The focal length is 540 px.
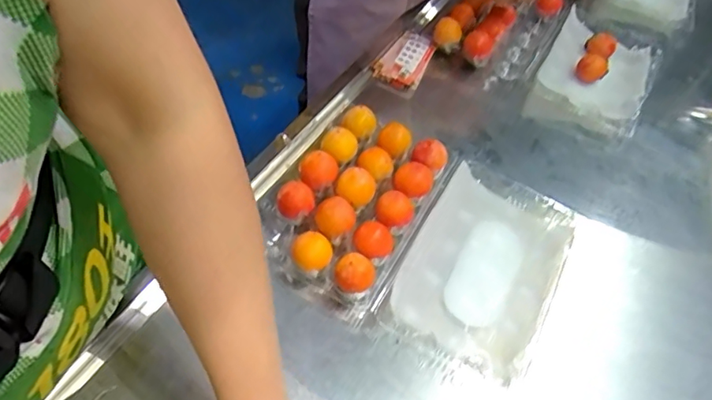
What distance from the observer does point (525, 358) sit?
50.6 centimetres

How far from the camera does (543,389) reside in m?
0.504

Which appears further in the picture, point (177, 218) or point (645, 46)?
point (645, 46)

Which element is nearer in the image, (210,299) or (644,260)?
(210,299)

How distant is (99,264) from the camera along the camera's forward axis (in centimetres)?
40.8

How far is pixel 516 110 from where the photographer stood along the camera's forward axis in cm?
75.5

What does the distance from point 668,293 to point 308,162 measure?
0.401m

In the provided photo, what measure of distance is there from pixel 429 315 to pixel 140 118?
0.330m

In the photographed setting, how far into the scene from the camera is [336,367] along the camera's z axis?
487 mm

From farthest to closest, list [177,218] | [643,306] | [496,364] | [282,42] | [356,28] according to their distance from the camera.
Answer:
[282,42], [356,28], [643,306], [496,364], [177,218]

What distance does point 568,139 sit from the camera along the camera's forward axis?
728 mm

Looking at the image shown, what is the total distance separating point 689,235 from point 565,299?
17.9 centimetres

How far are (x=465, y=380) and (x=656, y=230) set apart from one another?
0.301 meters

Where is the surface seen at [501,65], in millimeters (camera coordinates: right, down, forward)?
(212, -195, 794)

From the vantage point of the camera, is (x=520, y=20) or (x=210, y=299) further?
(x=520, y=20)

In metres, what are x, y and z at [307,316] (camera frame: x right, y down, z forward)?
(-0.046, 0.110, 0.512)

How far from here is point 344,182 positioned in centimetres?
55.9

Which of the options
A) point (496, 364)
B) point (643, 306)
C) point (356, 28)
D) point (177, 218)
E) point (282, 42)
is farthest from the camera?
point (282, 42)

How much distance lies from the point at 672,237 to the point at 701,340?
0.418ft

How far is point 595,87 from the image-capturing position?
750mm

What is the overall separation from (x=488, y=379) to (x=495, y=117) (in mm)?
365

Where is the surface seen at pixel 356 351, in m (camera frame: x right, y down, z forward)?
(0.001, 0.140, 0.501)

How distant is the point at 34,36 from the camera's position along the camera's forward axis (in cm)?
23.0
